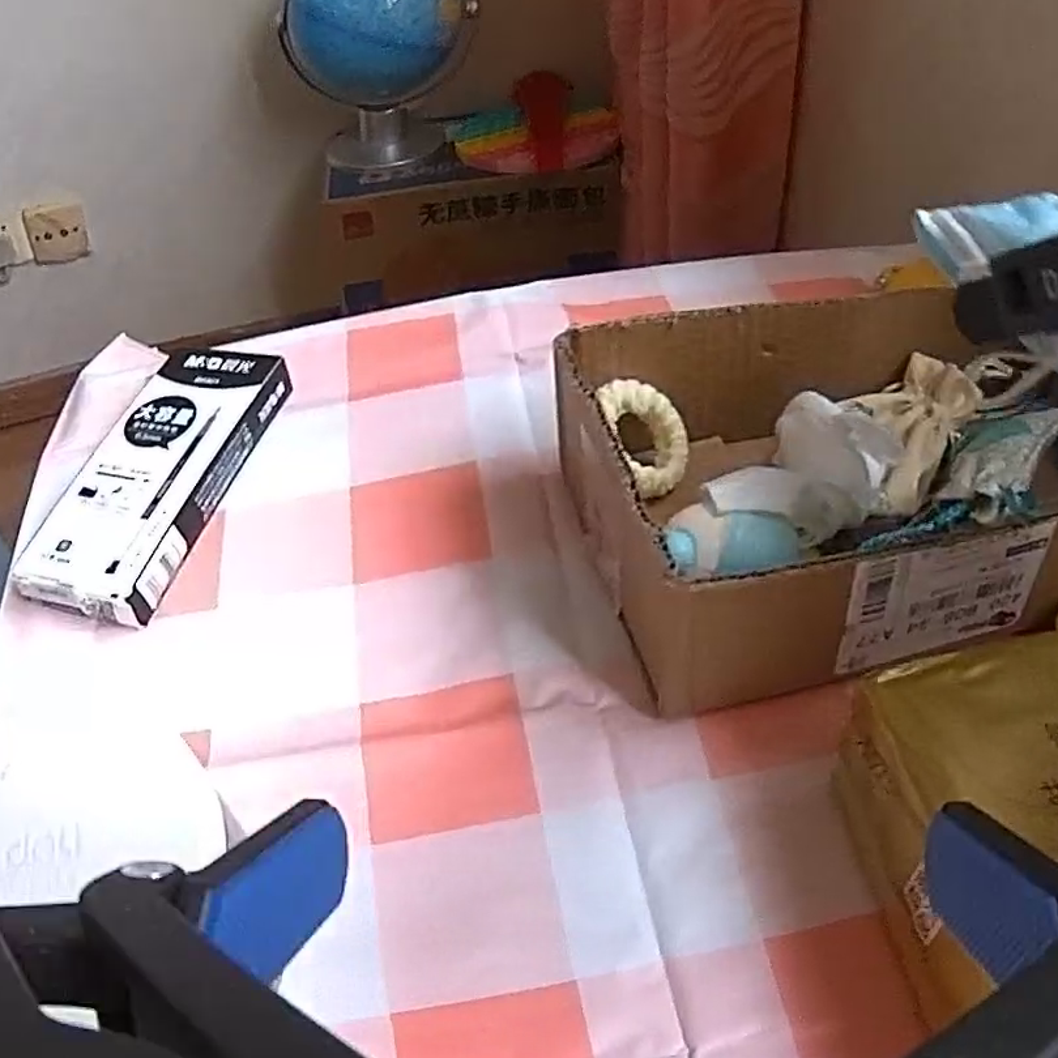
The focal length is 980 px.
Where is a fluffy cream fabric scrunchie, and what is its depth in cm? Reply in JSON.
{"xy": [651, 397], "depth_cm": 38.3}
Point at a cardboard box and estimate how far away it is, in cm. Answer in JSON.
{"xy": [709, 639], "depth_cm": 29.8}
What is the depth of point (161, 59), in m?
0.998
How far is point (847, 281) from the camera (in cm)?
52.4
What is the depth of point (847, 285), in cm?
52.1
